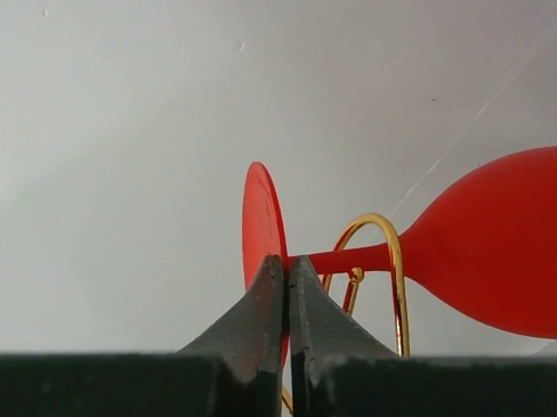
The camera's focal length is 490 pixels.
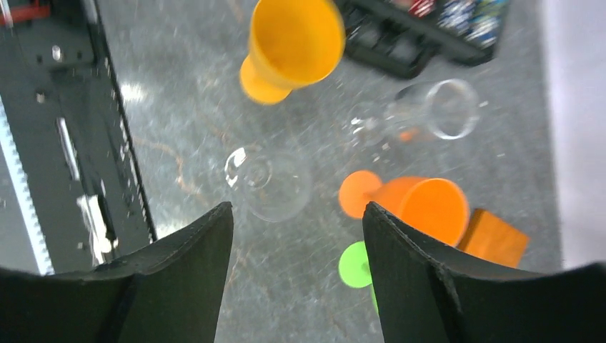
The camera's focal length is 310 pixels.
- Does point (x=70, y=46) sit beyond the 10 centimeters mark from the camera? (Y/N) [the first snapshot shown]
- Y
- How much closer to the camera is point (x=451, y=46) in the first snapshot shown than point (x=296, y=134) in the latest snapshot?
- 15.2 centimeters
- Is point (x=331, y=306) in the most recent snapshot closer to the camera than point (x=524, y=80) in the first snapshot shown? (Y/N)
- N
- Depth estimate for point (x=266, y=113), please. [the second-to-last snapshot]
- approx. 33.0 centimeters
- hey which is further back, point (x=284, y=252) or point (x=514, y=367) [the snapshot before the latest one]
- point (x=284, y=252)
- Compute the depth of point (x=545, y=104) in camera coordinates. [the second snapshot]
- approx. 56.5 centimeters
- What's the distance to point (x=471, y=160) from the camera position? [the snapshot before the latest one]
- approx. 34.6 centimeters
